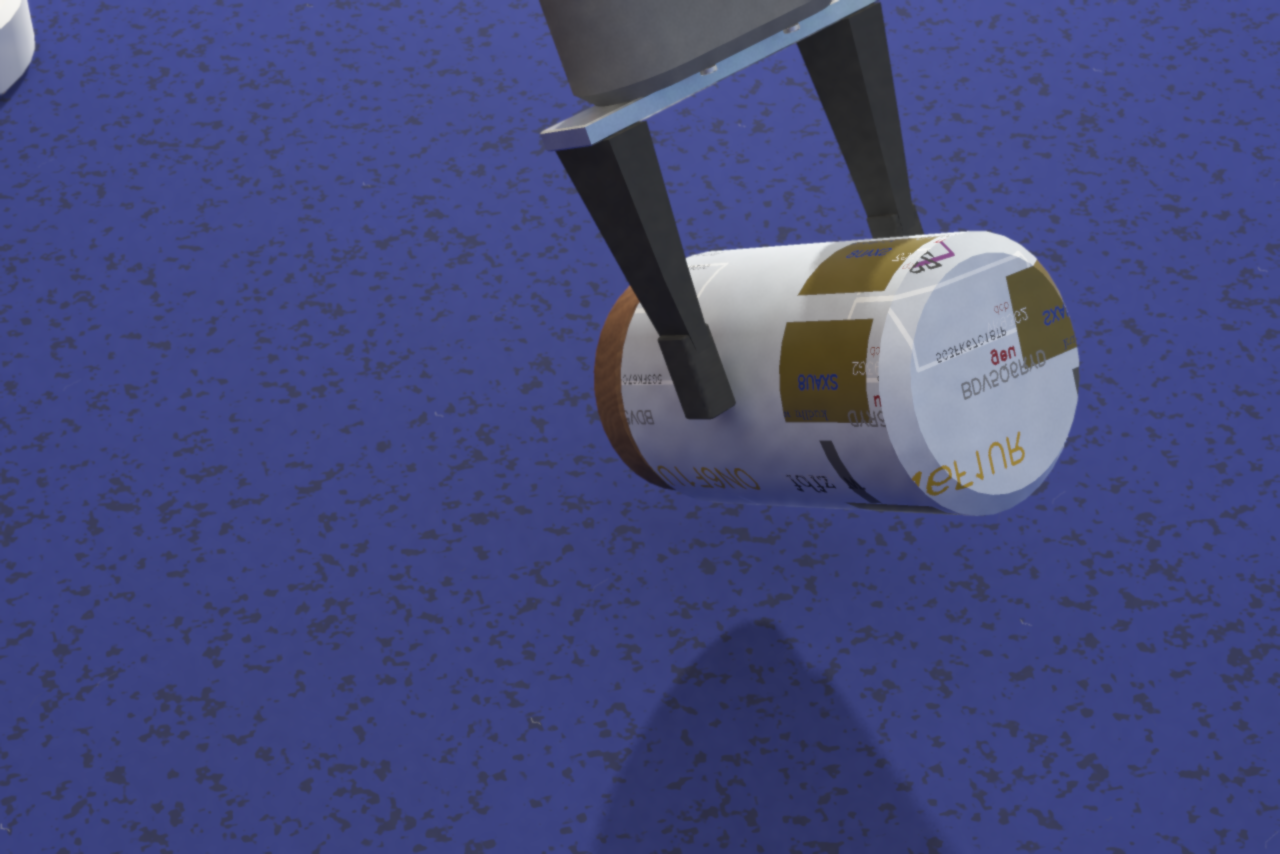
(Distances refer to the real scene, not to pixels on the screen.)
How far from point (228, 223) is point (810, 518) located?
0.948 feet

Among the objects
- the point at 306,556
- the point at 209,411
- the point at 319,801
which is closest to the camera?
the point at 319,801

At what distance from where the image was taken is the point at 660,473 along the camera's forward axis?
2.410 feet

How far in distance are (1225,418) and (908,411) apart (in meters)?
0.236

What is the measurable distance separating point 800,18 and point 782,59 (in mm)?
360

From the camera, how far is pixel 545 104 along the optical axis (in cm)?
101.5

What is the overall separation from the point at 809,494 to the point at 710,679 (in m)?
0.080

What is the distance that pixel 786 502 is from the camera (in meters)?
0.711

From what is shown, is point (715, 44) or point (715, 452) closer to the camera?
point (715, 44)

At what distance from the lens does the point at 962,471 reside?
65.0 cm

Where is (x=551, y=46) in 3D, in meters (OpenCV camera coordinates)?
(-0.039, -0.168, 1.055)

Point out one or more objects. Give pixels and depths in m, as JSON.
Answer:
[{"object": "jar", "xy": [856, 377], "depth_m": 0.646}]

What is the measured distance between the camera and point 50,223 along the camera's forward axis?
3.124ft

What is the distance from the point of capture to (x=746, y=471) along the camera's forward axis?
70.0 cm

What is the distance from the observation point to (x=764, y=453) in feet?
2.252

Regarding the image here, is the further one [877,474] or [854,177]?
[854,177]

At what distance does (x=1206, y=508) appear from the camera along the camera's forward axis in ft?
2.613

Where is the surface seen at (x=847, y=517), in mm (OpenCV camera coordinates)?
(69, 30, 798)
